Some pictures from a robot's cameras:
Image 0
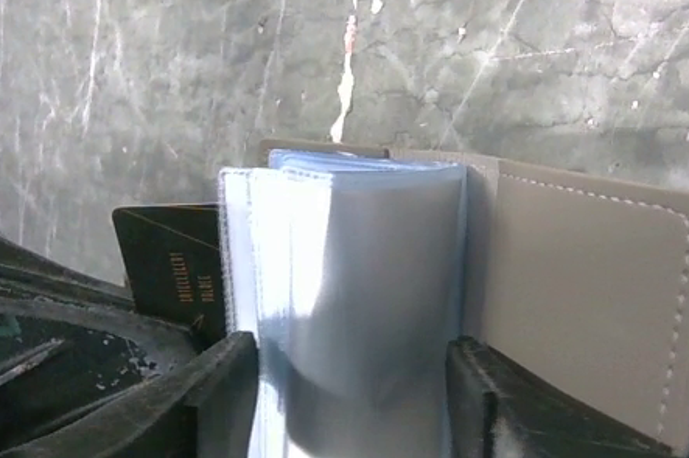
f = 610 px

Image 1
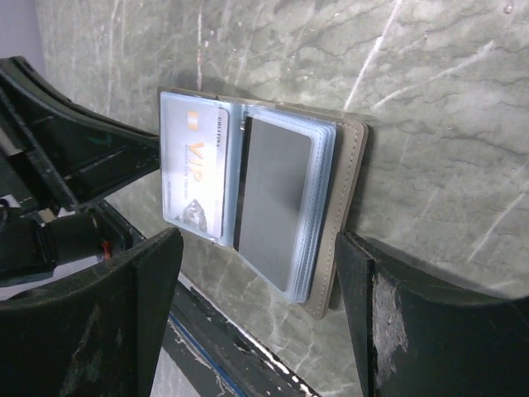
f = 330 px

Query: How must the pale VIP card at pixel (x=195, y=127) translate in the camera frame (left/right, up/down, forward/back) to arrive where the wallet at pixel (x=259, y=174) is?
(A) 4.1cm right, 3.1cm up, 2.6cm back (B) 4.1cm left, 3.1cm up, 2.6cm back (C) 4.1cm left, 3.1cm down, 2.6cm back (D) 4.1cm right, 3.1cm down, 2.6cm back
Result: D
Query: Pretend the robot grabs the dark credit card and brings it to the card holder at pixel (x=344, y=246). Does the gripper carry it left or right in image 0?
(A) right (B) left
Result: A
